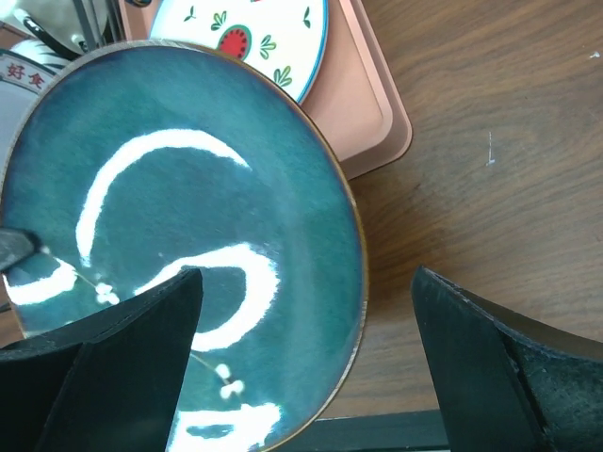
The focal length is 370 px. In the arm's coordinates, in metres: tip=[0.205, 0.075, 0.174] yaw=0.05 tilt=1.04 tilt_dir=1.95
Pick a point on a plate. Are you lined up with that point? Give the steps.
Plate: at (179, 245)
Going straight down, the gripper lands at: (325, 274)
Gap right in the picture ≈ -0.083 m
Gap up in the picture ≈ 0.014 m
Picture right, in the arm's axes = (cos(yaw), sin(yaw)) = (cos(0.05), sin(0.05)) = (0.999, 0.050)
Picture up, in the arm's axes = (-sin(yaw), cos(yaw)) = (-0.050, 0.999)
Move = gap right · picture right + gap up · picture up = -0.083 · (0.999, 0.050) + 0.014 · (-0.050, 0.999) = (-0.084, 0.010) m
Goal = tip + move = (0.205, 0.075) + (-0.084, 0.010) = (0.121, 0.085) m
Length of the move = √((-0.084)² + 0.010²) = 0.085 m
Lined up (within 0.02 m)? 0.085 ≥ 0.02, so no
